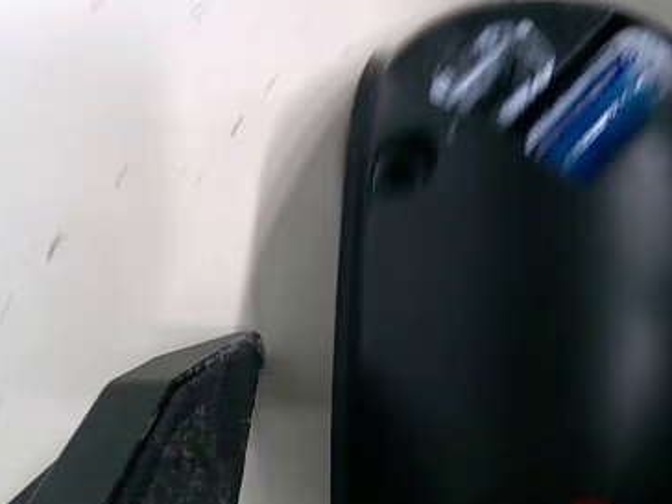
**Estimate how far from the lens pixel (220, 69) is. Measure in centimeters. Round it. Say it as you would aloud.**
Twelve centimetres

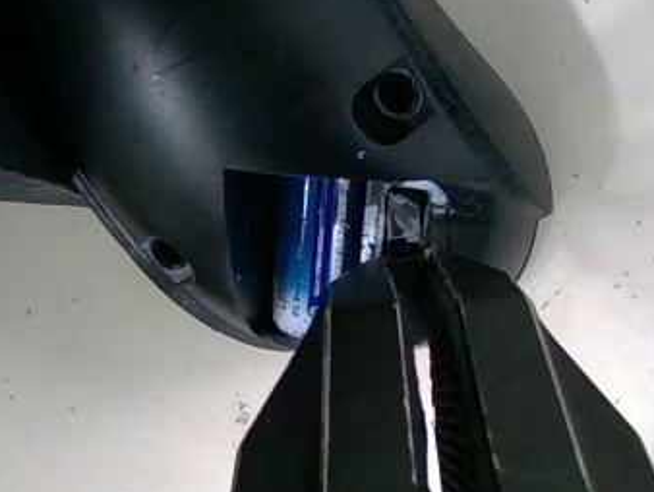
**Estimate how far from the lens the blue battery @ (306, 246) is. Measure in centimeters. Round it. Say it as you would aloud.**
Twelve centimetres

